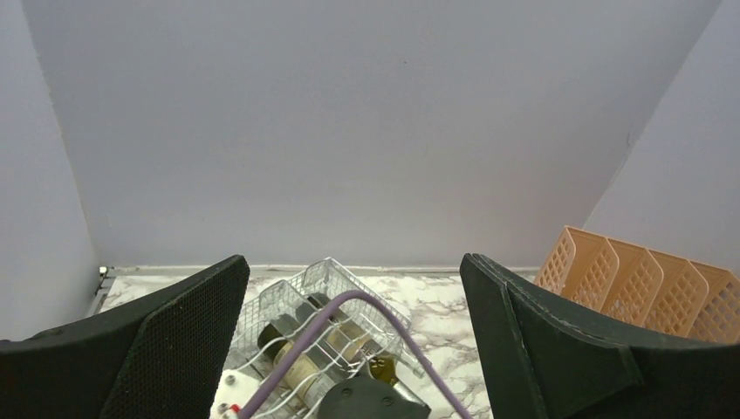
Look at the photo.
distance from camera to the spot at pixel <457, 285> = 96 cm
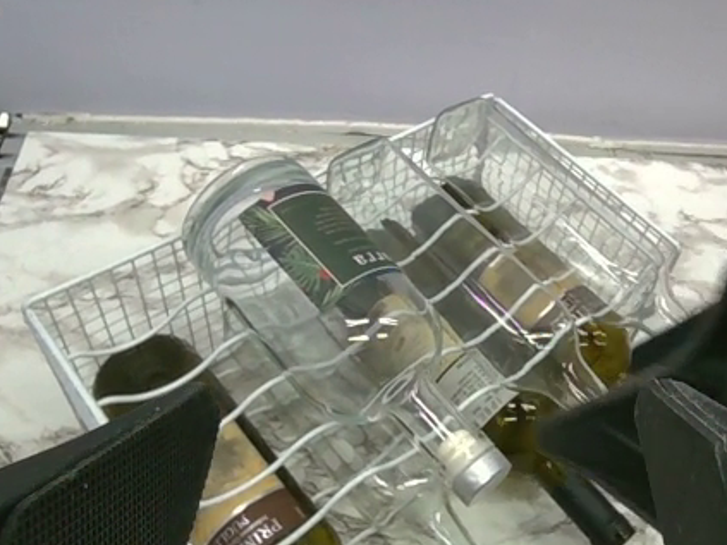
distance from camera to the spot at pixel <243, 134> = 77 cm
